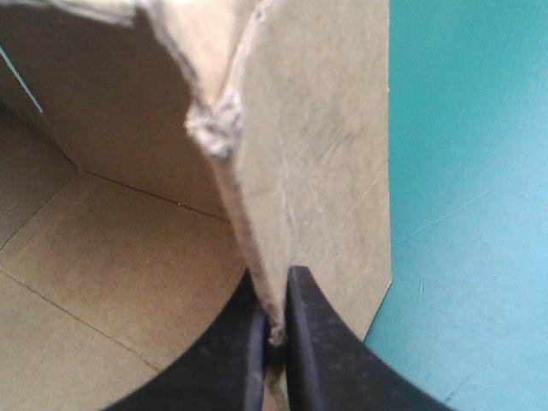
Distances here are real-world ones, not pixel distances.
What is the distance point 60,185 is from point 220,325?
0.278 meters

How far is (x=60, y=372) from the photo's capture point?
0.846 ft

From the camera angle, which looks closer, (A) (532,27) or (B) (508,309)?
(B) (508,309)

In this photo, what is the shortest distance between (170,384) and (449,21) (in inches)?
14.20

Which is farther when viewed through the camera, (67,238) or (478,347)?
(67,238)

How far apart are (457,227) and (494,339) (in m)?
0.063

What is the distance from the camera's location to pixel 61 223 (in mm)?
307

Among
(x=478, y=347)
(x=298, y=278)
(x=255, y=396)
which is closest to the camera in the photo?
(x=255, y=396)

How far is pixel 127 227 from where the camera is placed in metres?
0.296

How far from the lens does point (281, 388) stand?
11.1 centimetres

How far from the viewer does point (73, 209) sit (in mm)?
311

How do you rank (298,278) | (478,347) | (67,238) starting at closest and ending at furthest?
(298,278) < (478,347) < (67,238)

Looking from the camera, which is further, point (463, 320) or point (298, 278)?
point (463, 320)

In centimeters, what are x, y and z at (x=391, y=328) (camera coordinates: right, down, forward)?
(6.2, 6.5, 22.9)

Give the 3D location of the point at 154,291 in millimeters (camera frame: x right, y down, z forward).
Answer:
(-75, 54, 271)

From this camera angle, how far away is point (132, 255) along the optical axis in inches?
11.25

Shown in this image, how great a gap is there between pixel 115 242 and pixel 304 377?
246 millimetres

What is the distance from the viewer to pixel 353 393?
65 mm

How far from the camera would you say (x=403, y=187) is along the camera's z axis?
0.891 ft

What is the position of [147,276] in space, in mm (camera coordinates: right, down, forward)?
(-81, 46, 277)

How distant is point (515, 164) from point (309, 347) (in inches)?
9.12

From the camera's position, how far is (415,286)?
0.237 m

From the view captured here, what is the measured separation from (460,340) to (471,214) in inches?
2.88
